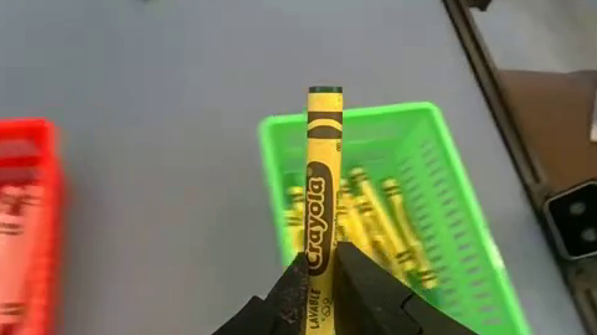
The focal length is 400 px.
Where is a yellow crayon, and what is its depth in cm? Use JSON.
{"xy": [391, 189], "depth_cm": 27.4}
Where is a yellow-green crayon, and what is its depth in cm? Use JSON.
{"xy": [325, 97], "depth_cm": 9.6}
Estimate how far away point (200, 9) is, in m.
0.338
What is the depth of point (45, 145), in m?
0.214
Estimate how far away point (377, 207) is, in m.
0.267
